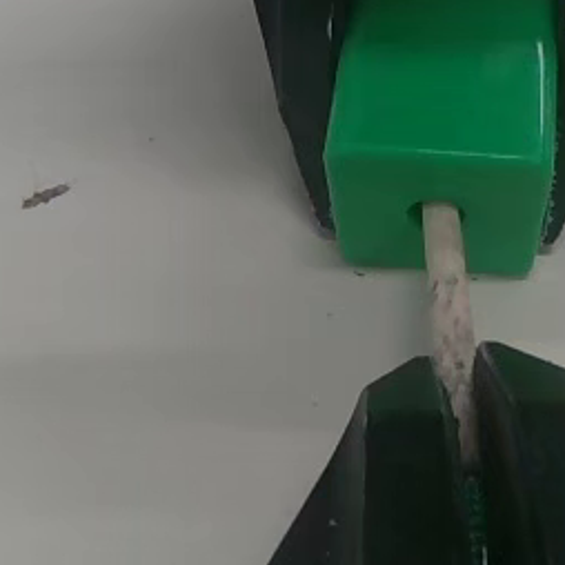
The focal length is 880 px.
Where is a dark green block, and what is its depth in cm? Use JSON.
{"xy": [441, 127], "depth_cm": 10.7}
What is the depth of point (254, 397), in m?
0.117
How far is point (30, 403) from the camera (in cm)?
11.7
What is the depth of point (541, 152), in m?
0.106
